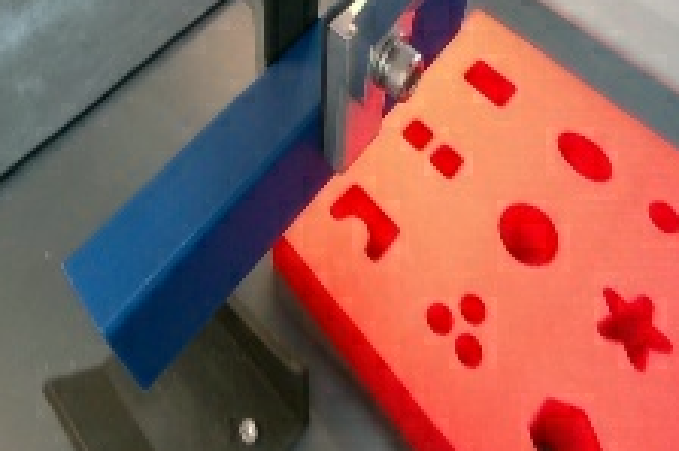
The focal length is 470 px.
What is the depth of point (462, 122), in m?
0.337
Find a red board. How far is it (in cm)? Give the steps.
Position in the image: (507, 270)
Opposite edges: (417, 450), (674, 151)
Size in the image = √((674 - 417)² + (450 - 151)²) = 394 px
Physical size ≈ 23.3 cm
Depth = focal length × physical size / size in the image = 470 × 23.3 / 394 = 27.8 cm
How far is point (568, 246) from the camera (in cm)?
29.0
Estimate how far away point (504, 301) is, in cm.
27.6
